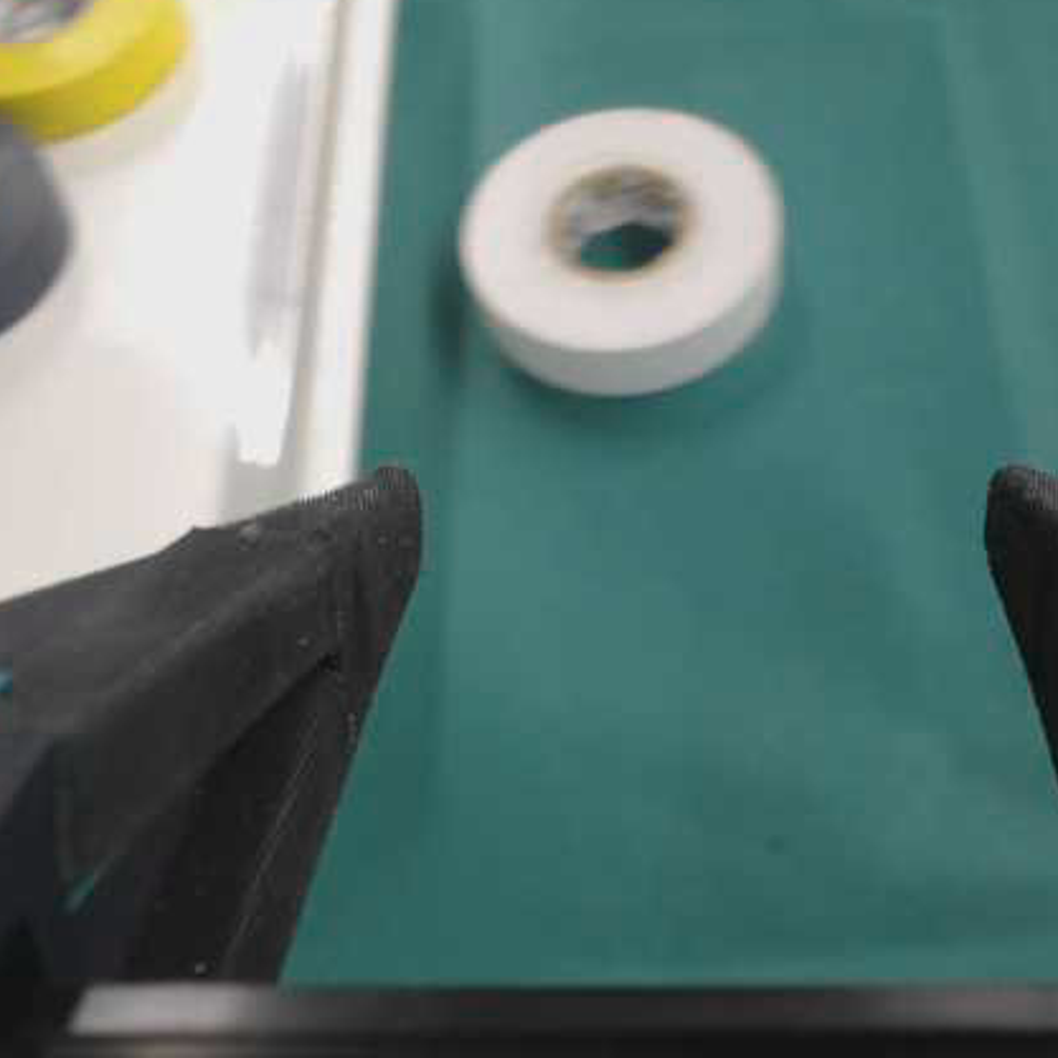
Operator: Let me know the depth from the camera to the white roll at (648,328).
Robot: ~0.371 metres
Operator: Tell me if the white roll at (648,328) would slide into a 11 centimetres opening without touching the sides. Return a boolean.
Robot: true
